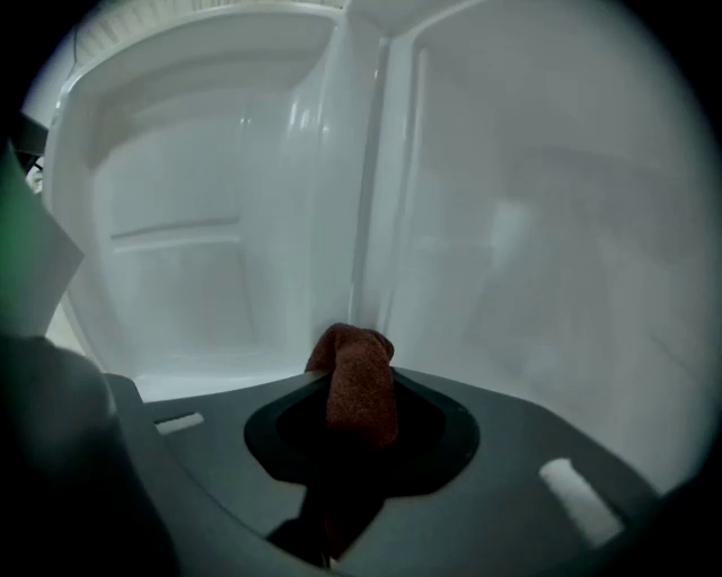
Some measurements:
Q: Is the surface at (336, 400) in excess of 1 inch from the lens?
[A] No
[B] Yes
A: B
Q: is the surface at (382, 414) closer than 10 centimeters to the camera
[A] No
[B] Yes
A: B
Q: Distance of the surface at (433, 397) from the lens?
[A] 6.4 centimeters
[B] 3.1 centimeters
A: A
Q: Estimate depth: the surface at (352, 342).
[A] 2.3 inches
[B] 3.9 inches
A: B
